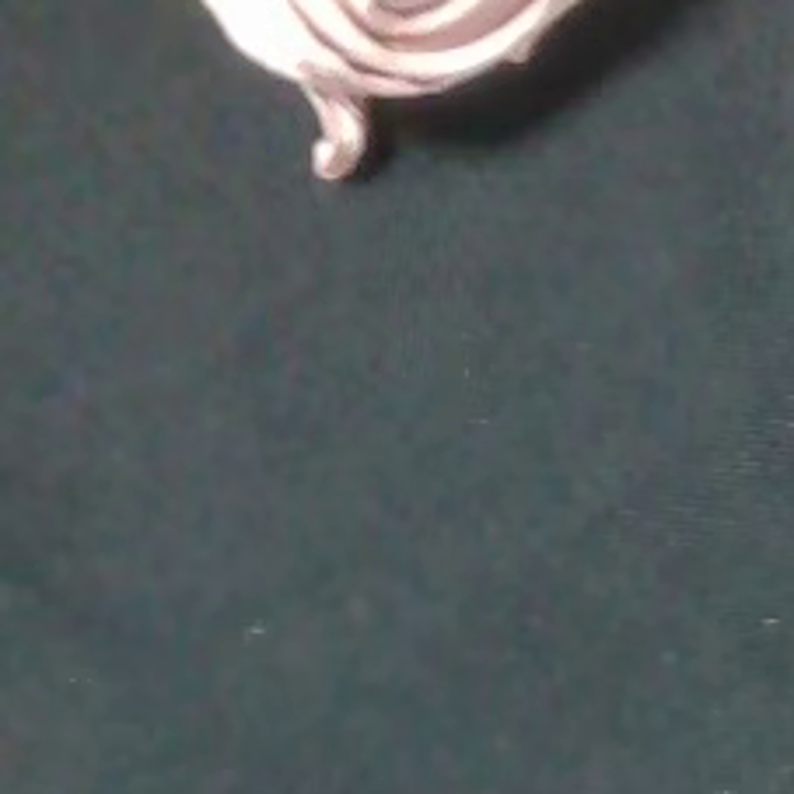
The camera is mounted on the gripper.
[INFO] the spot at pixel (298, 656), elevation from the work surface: 0 mm
